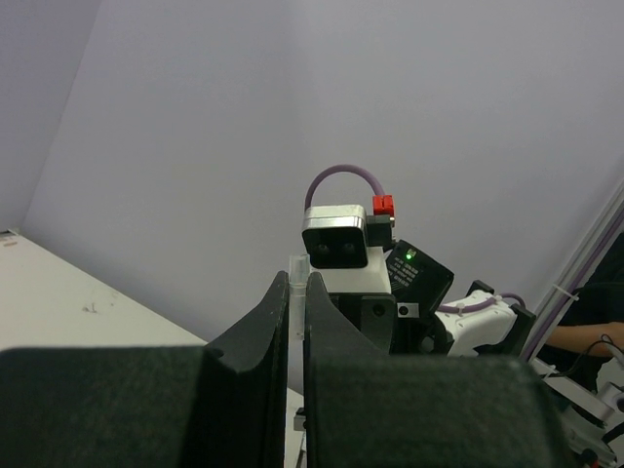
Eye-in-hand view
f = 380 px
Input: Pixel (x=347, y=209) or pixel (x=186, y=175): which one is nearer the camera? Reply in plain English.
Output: pixel (x=347, y=209)
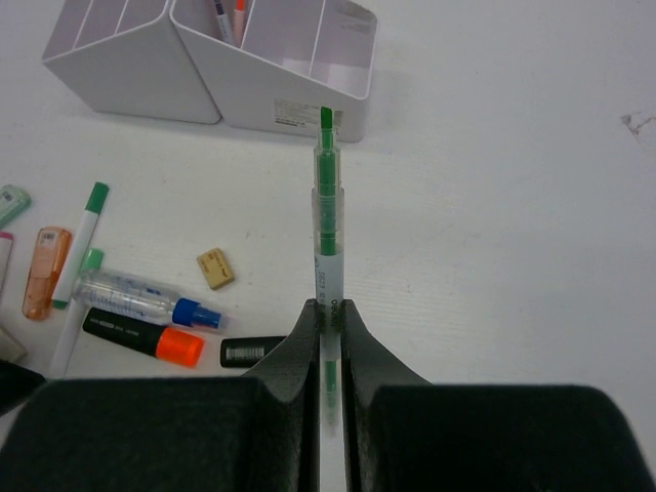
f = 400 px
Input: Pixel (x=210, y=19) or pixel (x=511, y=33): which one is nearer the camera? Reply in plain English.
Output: pixel (x=210, y=19)
